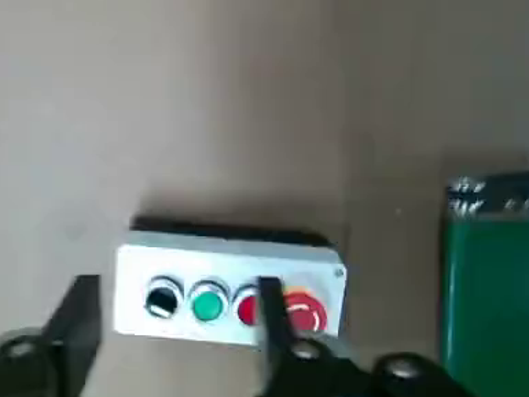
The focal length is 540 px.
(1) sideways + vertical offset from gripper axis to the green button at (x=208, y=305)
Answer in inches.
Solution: Right: 0.2 in / down: 4.2 in.
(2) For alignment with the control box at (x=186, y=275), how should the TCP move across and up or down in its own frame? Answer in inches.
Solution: Left: 0.5 in / down: 3.4 in.
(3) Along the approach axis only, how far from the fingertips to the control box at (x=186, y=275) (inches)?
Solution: 9.0 in.
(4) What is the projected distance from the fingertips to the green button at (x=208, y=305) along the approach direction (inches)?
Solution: 8.7 in.
